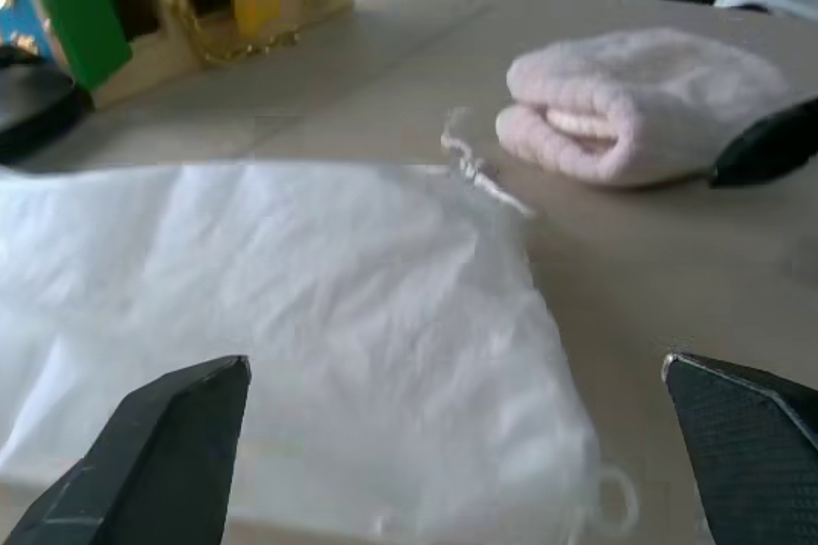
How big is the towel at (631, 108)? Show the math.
True size ≈ 15.6 cm
Edges: (497, 121), (786, 94)
Size in the image = √((786 - 497)² + (121 - 94)²) = 290 px
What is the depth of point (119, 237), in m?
0.216
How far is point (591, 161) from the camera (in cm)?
29.7
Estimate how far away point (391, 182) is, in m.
0.232
